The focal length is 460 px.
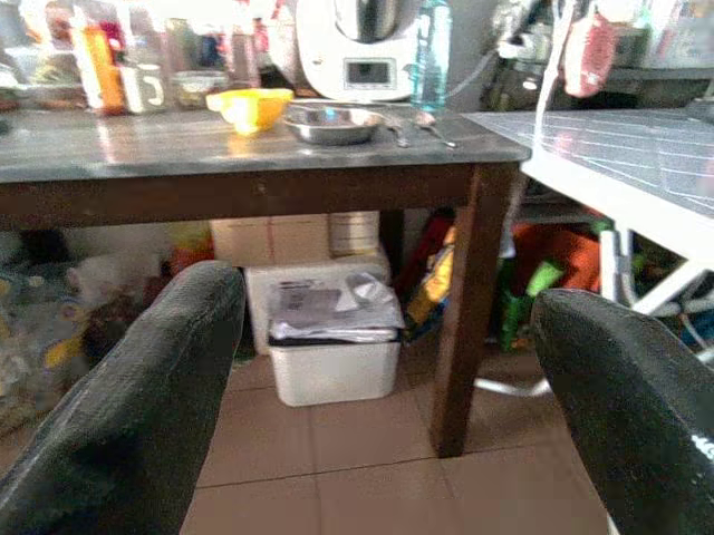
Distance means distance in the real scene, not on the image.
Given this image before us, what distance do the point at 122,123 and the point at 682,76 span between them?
1176mm

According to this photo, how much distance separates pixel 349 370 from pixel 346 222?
0.397 meters

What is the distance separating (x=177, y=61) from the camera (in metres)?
1.108

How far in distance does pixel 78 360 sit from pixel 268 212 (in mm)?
834

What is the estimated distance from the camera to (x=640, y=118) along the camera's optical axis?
2.904 ft

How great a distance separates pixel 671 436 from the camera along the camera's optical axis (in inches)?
2.37

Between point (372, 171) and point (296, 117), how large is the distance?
175mm

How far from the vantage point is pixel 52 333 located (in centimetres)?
112.7

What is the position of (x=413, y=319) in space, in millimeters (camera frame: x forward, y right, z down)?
(1260, 153, 142)

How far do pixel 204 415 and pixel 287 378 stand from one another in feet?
3.565

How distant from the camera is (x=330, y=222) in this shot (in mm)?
1231

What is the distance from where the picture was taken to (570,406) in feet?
0.283

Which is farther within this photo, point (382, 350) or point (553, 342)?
point (382, 350)

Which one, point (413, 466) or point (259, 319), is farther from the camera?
point (259, 319)

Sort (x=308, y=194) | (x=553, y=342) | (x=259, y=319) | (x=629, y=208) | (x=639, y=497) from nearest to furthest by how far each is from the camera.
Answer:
(x=639, y=497), (x=553, y=342), (x=629, y=208), (x=308, y=194), (x=259, y=319)

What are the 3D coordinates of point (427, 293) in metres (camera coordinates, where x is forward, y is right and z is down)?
(1.190, 0.182, 0.066)

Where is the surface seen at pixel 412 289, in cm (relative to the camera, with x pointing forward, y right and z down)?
(133.0, 15.8, 6.1)

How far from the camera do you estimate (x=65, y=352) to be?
1.127m

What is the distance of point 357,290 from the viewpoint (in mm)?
1137

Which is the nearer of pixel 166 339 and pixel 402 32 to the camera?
pixel 166 339

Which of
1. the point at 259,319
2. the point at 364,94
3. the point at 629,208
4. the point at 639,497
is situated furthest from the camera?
the point at 259,319

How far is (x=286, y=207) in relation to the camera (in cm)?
67.4

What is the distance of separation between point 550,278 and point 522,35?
597 millimetres
